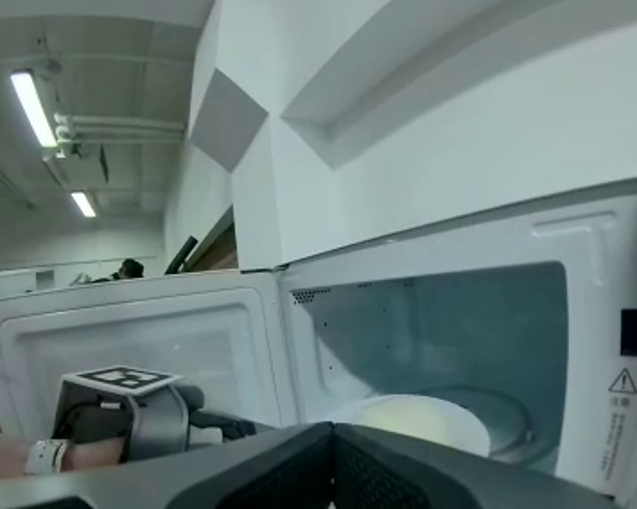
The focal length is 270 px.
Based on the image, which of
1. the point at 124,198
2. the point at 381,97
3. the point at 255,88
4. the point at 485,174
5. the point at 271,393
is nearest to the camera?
the point at 271,393

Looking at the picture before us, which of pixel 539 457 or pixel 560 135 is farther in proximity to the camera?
pixel 560 135

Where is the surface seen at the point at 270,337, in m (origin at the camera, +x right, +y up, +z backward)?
(-0.060, -0.100, -0.315)

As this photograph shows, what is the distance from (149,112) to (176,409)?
3.746 m

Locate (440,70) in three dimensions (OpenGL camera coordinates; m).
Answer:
(0.253, 0.405, -0.507)

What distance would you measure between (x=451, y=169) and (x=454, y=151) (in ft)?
0.121

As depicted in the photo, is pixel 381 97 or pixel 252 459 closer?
pixel 252 459

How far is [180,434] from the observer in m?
0.111

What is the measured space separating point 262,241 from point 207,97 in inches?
19.76

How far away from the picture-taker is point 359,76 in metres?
0.624

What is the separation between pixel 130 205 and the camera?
15.094 feet

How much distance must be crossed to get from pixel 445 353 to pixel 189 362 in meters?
0.402

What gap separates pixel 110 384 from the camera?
0.136m

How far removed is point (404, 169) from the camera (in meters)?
0.605

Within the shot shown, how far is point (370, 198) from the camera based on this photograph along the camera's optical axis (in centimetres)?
70.4

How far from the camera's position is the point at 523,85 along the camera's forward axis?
0.369m

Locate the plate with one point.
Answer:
(417, 418)

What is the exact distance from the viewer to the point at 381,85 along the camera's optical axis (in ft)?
2.137
